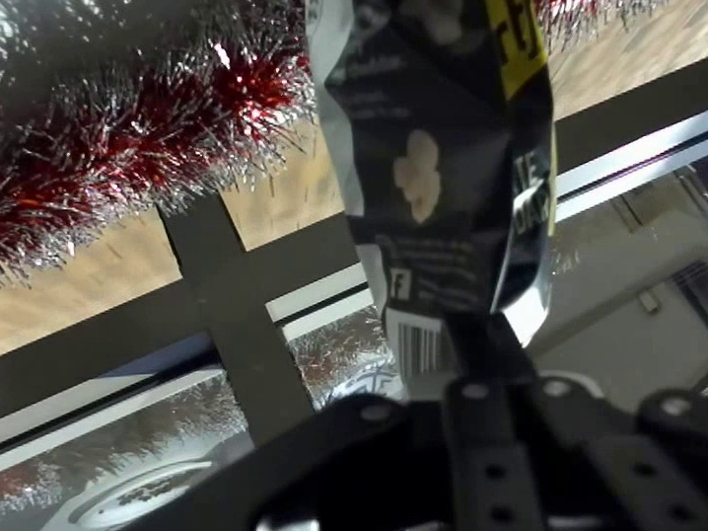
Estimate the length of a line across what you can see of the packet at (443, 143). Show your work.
Physical size ≈ 4.7 cm
Edge pixels: (332, 160), (551, 127)
Size in pixels = √((551 − 332)² + (160 − 127)²) = 221 px
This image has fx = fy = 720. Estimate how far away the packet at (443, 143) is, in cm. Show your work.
Distance = focal length × physical size ÷ size in pixels = 720 × 4.7 ÷ 221 = 15.3 cm
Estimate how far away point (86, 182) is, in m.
0.35
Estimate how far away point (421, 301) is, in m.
0.16
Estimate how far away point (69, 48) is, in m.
0.33
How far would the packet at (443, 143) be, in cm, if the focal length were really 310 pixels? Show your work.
Distance = focal length × physical size ÷ size in pixels = 310 × 4.7 ÷ 221 = 6.6 cm
